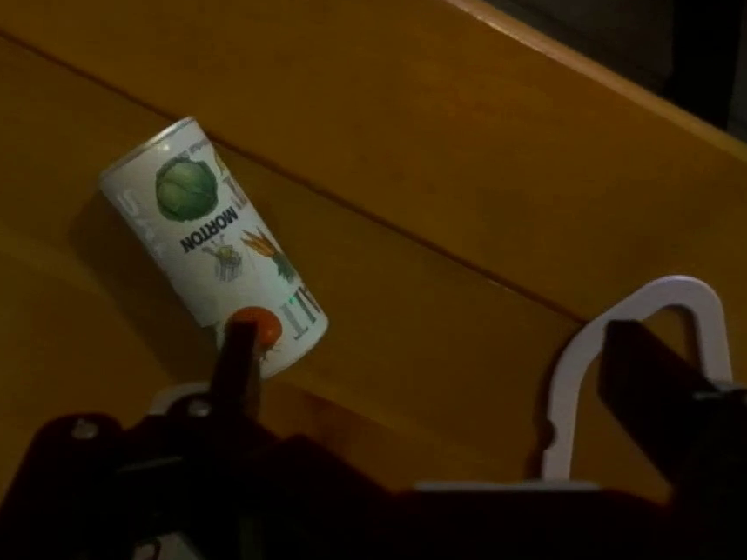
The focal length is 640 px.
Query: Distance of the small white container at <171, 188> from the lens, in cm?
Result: Looks like 20.3 centimeters.
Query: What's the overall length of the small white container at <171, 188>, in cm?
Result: close to 8.7 centimeters
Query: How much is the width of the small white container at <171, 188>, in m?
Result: Best guess: 0.037 meters.
